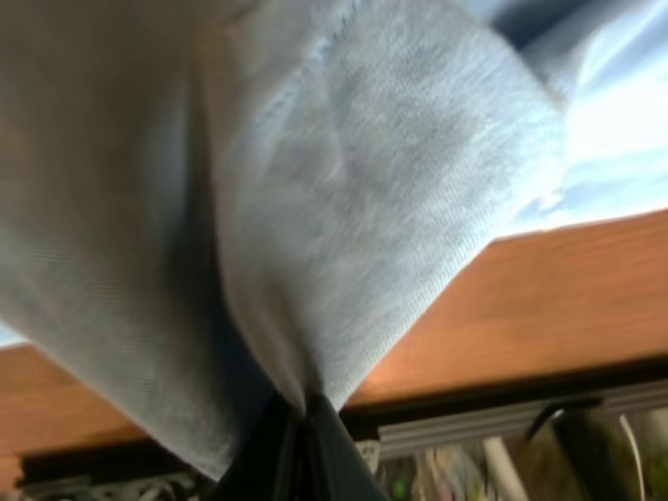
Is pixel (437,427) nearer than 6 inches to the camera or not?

No

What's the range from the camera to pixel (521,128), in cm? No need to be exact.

Around 15 centimetres

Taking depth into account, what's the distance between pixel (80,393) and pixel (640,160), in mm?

Around 306 millimetres

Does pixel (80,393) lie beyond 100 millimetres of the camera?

Yes

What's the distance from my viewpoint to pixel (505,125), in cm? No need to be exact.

Around 15 centimetres

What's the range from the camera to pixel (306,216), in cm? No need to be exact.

Around 16 centimetres

